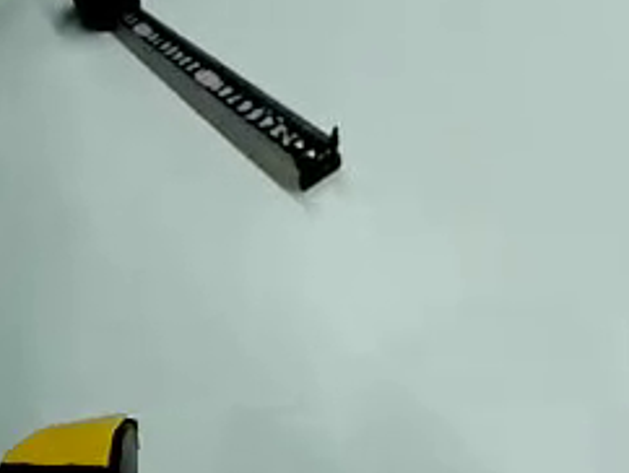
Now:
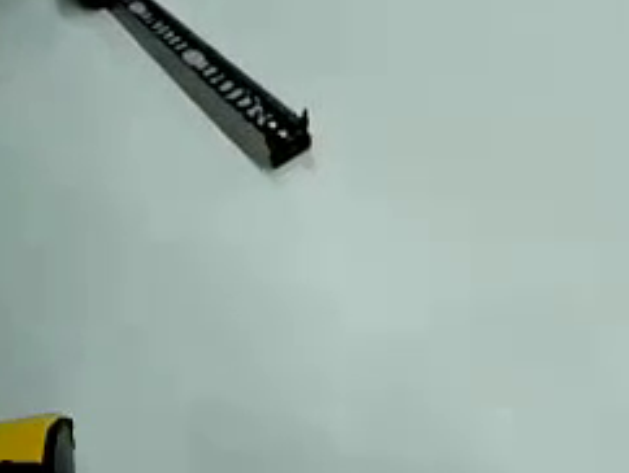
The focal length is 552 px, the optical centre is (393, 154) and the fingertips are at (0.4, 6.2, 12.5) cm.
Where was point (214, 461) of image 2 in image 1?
out of view
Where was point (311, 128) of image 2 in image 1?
[341, 147]
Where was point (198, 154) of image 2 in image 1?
[217, 176]
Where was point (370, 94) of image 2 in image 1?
[386, 105]
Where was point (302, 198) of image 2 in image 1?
[328, 217]
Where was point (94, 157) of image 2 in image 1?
[105, 181]
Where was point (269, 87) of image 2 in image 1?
[291, 106]
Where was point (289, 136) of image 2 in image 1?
[318, 156]
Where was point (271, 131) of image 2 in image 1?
[298, 151]
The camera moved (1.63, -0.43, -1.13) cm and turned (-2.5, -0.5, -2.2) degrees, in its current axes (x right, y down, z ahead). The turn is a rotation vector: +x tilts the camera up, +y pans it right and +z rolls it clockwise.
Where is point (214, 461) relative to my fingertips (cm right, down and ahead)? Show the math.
Match in image 1: out of view, so can't triangulate
Estimated depth: about 16.8 cm
Right of the camera: about -6.4 cm
Down from the camera: about 11.0 cm
Offset = (right, down, depth) - fingertips = (-6.4, 11.0, 16.8) - (0.4, 6.2, 12.5) = (-6.8, 4.8, 4.3) cm
Would the fingertips close on that exact spot? no
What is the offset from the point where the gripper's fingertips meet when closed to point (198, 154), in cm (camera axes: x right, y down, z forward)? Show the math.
Match in image 1: (217, 176)
Lens distortion: too large to triangulate
Estimated depth: about 27.2 cm
Right of the camera: about -10.0 cm
Down from the camera: about 0.0 cm
Offset = (right, down, depth) - fingertips = (-10.0, 0.0, 27.2) - (0.4, 6.2, 12.5) = (-10.4, -6.2, 14.7) cm
Would the fingertips close on that exact spot? no
